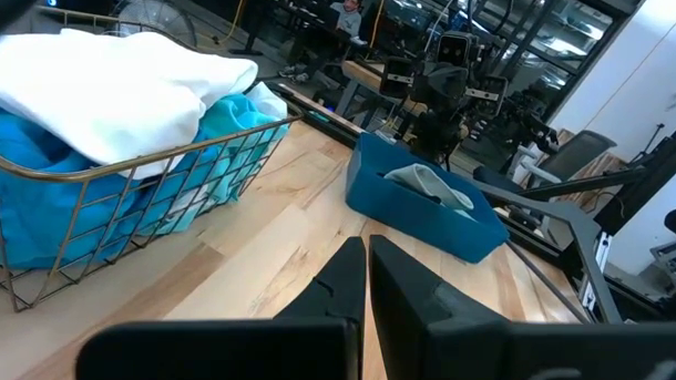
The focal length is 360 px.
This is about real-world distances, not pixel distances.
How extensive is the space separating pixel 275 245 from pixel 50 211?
22.1 cm

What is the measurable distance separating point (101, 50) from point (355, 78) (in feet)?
6.318

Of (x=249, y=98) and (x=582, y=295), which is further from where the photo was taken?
(x=582, y=295)

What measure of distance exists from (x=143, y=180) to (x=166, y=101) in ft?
0.169

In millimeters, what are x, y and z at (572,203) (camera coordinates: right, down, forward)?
(435, 25, 662)

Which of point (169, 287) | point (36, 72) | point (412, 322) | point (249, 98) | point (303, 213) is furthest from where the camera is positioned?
point (303, 213)

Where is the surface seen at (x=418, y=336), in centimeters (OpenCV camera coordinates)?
(1.4, 2.5, 6.2)

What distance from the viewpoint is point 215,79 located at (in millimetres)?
289

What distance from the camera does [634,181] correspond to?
63.8 centimetres

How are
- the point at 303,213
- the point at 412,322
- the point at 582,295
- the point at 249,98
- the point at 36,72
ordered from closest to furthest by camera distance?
the point at 412,322 < the point at 36,72 < the point at 249,98 < the point at 303,213 < the point at 582,295

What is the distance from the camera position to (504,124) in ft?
7.388

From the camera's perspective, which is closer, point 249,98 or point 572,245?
point 249,98

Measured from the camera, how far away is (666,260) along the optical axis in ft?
10.708

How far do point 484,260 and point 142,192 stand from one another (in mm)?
537

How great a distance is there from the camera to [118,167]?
0.169 m

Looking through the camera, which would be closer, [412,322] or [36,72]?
[412,322]

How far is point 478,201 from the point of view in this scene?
658 millimetres

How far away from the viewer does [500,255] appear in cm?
65.3

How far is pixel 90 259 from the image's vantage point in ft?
0.783

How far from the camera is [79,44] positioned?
243 millimetres

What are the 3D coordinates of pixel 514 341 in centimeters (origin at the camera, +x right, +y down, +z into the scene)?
(1.8, 1.5, 3.6)

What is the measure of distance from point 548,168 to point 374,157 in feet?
6.954

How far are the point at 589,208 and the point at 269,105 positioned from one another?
2.112ft
